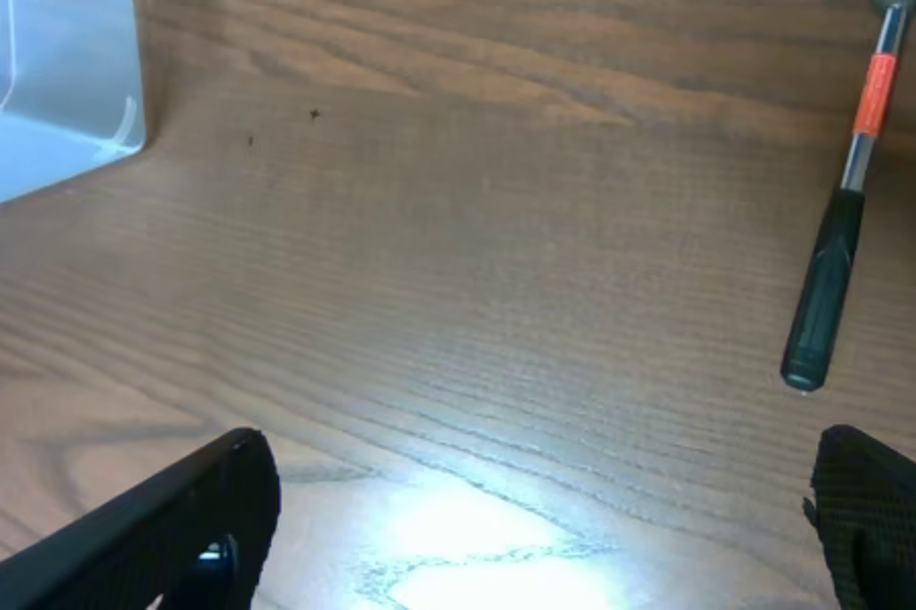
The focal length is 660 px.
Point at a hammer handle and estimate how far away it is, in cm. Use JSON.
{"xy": [812, 333], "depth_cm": 25.9}
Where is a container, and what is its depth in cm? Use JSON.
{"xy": [15, 92], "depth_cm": 27.5}
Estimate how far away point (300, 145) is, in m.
0.337
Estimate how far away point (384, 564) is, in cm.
29.4
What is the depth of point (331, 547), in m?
0.301
